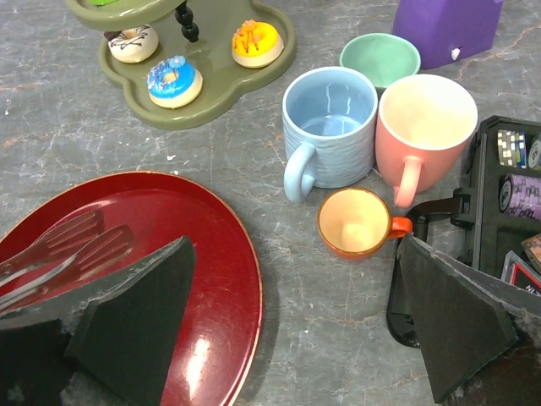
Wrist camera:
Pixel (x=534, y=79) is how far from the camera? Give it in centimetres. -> About 41.9 cm from the camera.
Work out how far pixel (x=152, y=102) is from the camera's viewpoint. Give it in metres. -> Pixel (x=152, y=102) sits about 0.486 m away.
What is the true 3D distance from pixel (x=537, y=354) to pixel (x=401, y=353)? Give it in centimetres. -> The distance is about 28.2 cm.
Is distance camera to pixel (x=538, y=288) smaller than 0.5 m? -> Yes
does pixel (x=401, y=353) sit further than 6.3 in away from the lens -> Yes
